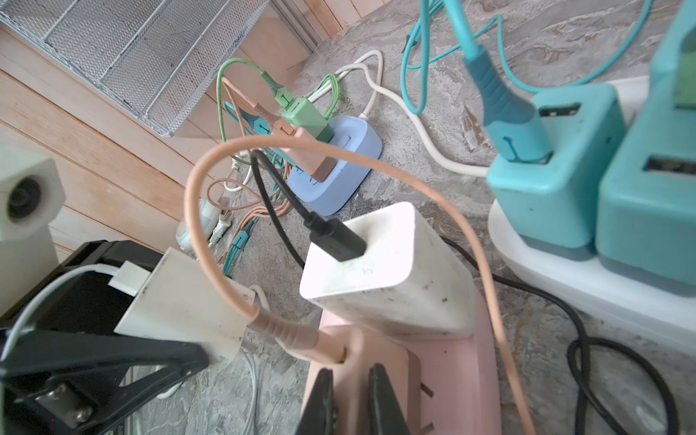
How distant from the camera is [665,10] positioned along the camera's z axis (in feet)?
0.56

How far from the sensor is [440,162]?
0.21 m

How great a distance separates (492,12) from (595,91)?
9.86 inches

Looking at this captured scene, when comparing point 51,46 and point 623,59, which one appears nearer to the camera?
point 623,59

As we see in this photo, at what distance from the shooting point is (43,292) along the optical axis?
0.478ft

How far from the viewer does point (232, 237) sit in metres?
0.43

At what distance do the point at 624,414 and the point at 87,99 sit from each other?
2.476 feet

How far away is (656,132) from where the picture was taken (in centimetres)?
7.2

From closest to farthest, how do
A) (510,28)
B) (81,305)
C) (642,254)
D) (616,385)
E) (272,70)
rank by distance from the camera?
1. (642,254)
2. (616,385)
3. (81,305)
4. (510,28)
5. (272,70)

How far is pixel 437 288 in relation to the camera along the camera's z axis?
101 millimetres

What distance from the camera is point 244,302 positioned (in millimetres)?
77

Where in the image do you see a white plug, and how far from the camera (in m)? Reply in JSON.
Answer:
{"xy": [186, 307], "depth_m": 0.149}

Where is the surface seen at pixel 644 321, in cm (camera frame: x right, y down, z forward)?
(10.0, 3.3, 9.8)

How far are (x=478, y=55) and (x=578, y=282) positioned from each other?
8.8 cm

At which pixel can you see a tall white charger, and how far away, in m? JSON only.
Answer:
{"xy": [379, 271], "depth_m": 0.097}

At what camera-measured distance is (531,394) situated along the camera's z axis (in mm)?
123

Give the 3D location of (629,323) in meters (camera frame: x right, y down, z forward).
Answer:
(0.103, 0.036, 0.106)

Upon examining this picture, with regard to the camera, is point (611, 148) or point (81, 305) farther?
point (81, 305)

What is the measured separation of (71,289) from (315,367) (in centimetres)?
15.4

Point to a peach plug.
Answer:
(386, 355)
